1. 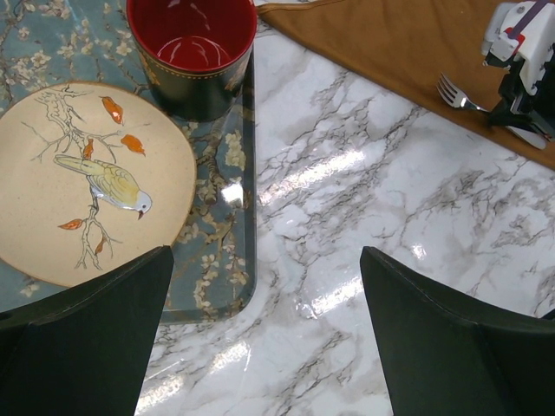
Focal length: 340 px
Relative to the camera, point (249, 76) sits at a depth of 39cm.
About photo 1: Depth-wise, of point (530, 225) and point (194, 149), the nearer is point (194, 149).
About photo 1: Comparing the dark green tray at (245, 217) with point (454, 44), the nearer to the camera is the dark green tray at (245, 217).
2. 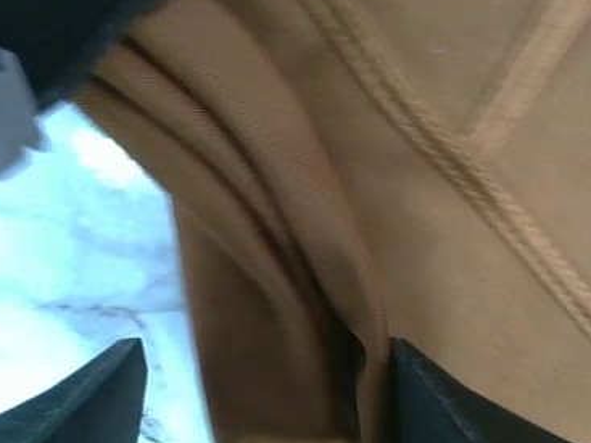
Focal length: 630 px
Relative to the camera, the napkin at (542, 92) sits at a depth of 14cm.
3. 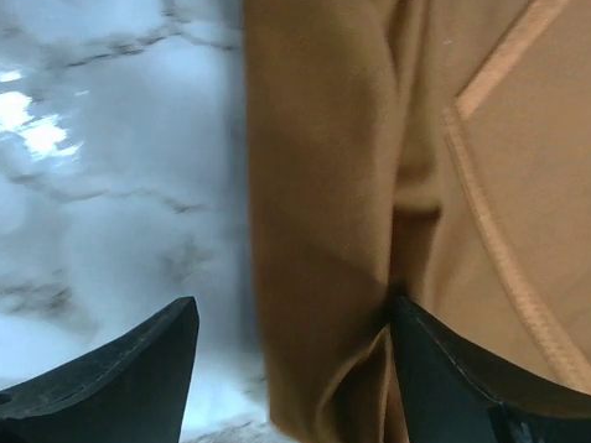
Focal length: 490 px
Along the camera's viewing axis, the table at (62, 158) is 14cm out.
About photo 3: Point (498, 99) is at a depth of 16cm.
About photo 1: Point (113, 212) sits 34cm from the camera.
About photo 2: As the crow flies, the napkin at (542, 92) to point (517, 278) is 5cm.
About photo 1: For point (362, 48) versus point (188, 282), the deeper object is point (362, 48).
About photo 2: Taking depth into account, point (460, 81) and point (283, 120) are 4cm apart.
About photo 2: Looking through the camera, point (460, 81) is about 14cm away.
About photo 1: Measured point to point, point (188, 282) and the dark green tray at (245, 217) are 9cm apart.
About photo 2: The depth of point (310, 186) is 14cm.
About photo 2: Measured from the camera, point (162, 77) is 13cm away.
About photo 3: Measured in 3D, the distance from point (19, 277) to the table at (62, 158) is 4cm.
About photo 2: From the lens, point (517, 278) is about 16cm away.
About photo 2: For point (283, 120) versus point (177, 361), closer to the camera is point (283, 120).
